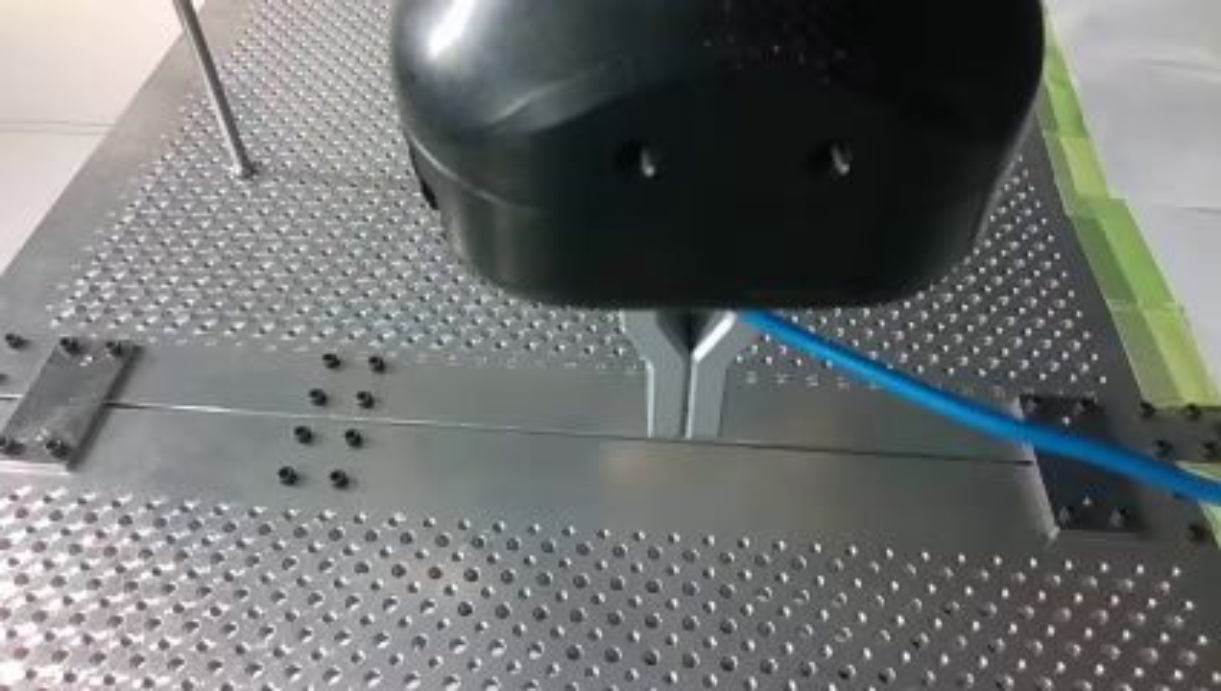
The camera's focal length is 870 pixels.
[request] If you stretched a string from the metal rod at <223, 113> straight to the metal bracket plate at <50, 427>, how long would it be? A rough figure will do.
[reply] Approximately 267 mm.
